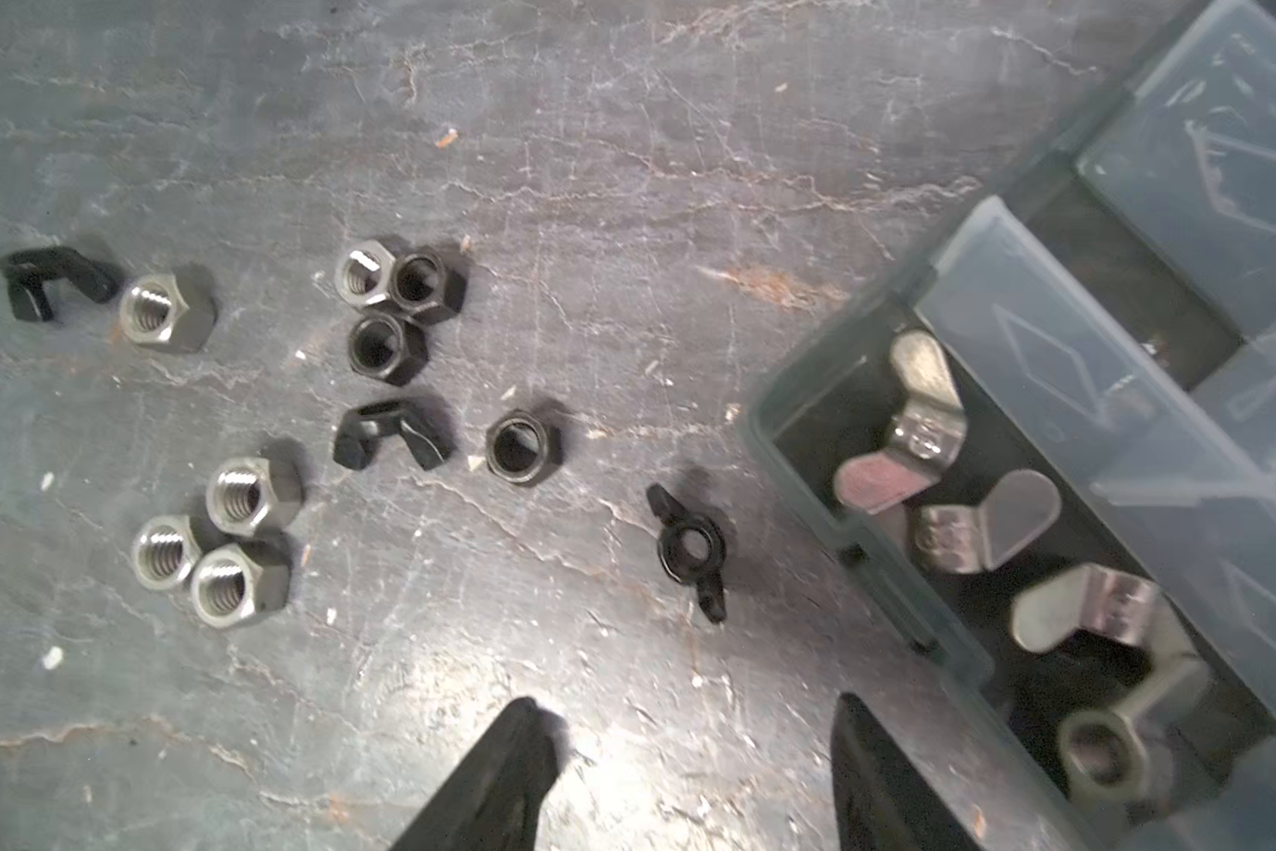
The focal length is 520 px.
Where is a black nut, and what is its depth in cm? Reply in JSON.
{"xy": [387, 340], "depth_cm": 18.2}
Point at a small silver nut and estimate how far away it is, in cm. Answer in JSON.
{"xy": [253, 494], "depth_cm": 18.1}
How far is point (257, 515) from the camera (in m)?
0.17
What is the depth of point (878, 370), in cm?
16.1
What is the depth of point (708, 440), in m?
0.17
